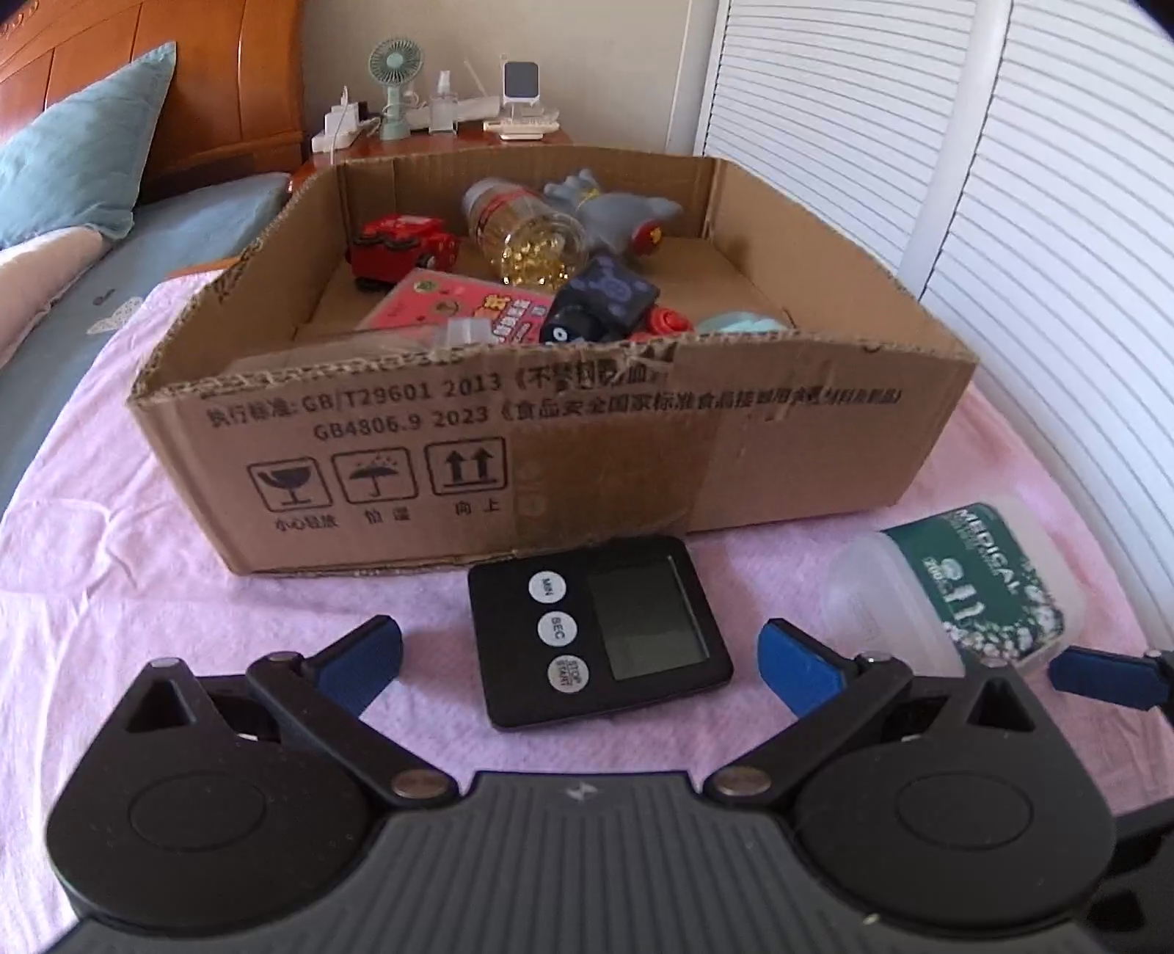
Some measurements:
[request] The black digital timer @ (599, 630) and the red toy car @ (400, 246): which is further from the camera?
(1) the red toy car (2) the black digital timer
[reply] (1) the red toy car
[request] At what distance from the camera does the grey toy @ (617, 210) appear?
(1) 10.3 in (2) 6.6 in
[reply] (1) 10.3 in
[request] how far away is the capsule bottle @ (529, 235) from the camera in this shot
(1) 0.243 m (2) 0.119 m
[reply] (1) 0.243 m
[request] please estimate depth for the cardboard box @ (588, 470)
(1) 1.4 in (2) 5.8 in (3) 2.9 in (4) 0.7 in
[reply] (2) 5.8 in
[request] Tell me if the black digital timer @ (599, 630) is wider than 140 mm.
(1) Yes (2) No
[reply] (2) No
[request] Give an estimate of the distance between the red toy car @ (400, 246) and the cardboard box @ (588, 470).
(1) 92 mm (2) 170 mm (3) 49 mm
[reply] (2) 170 mm
